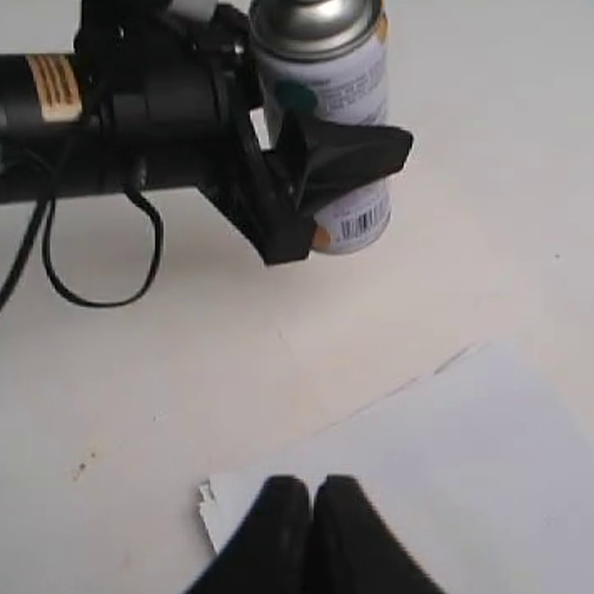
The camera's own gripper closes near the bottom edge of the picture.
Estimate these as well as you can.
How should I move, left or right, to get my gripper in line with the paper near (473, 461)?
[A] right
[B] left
[A]
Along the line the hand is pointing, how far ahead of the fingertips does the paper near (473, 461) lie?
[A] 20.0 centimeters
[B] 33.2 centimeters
[B]
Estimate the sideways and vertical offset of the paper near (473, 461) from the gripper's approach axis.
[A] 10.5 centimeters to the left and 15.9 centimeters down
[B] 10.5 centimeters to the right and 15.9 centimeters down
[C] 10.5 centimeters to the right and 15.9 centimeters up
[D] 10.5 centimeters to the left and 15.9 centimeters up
[B]
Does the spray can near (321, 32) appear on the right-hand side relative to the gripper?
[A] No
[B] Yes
[B]
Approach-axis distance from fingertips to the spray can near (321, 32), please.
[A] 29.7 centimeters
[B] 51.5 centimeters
[A]
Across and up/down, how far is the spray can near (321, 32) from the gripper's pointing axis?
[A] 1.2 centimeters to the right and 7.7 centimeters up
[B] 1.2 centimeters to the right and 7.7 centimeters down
[A]
